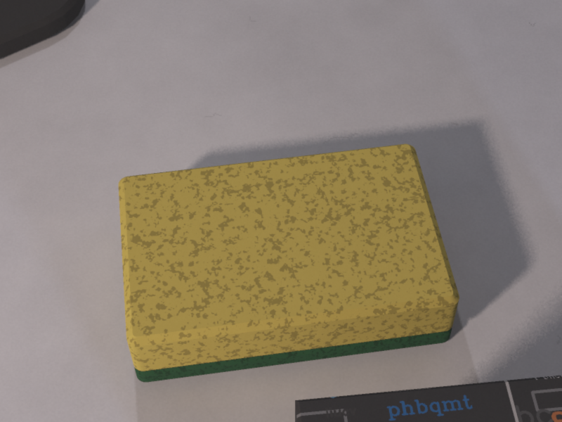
Check whether the width of the sponge located at (x=282, y=262) is under 9 cm. Answer in JSON.
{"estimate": true}
Compute the real length of the sponge located at (x=282, y=262). In cm, please. Answer in JSON.
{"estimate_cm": 9.5}
Find the depth of the sponge located at (x=282, y=262). In cm, please. Answer in JSON.
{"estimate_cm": 28.8}
